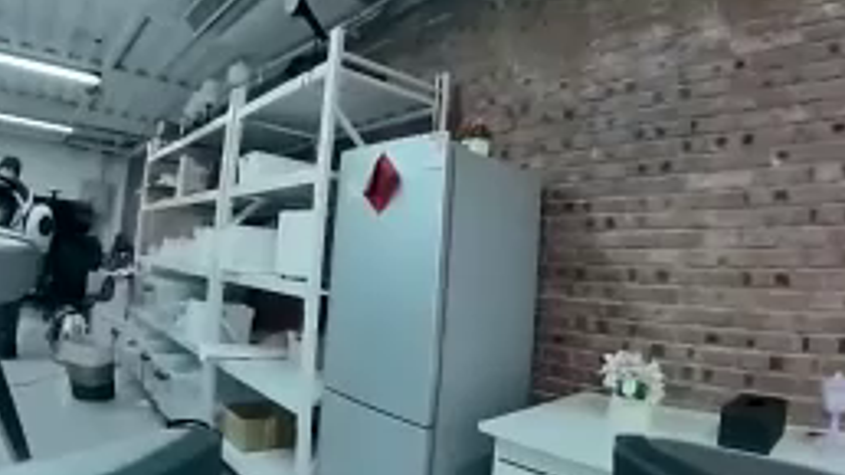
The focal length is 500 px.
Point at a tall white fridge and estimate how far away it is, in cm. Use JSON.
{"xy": [437, 247], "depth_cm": 140.7}
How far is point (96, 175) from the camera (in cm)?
489.7
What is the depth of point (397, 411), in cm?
143.1
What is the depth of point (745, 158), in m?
1.324
